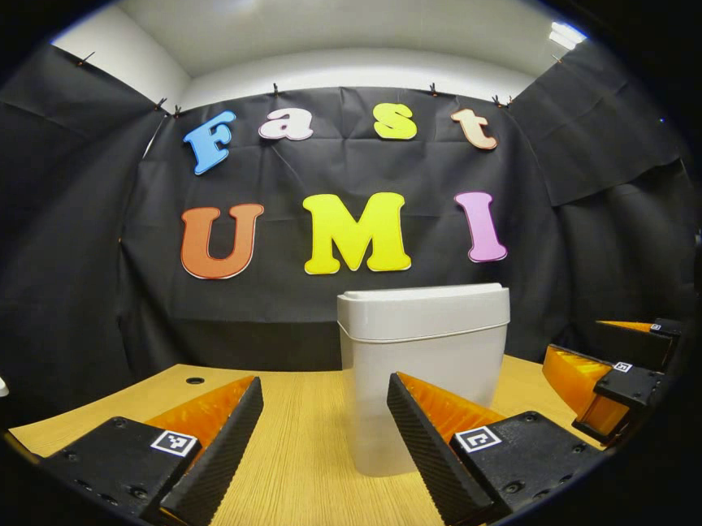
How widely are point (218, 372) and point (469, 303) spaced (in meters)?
0.71

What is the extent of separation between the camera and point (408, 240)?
0.85 m

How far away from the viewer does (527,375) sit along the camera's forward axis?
0.49 meters

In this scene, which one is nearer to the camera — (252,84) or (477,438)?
(477,438)

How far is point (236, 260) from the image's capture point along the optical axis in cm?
75.6

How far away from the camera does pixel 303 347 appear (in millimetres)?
729

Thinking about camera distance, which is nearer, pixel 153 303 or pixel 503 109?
pixel 153 303

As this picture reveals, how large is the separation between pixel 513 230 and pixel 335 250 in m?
0.66

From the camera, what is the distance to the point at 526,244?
0.79 metres

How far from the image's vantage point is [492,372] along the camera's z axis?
22.8cm

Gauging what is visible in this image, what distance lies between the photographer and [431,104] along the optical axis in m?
0.98

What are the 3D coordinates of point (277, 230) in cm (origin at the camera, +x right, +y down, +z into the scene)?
(-23.1, -12.0, 79.3)

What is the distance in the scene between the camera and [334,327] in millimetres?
752

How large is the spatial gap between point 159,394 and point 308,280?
0.56 meters

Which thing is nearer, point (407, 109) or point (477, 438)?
point (477, 438)

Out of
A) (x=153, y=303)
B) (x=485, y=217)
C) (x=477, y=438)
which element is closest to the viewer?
(x=477, y=438)

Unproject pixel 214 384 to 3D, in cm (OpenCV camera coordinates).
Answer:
(-34.3, 35.5, 53.1)

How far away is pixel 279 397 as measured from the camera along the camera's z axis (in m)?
0.50

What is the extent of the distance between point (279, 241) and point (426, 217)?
0.50m

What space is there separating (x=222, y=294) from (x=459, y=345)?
70.8cm

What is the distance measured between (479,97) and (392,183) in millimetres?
837

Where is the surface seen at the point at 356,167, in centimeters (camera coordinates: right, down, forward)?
(2.5, -39.0, 87.9)

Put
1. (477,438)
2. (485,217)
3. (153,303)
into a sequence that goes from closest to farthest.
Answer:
(477,438)
(153,303)
(485,217)
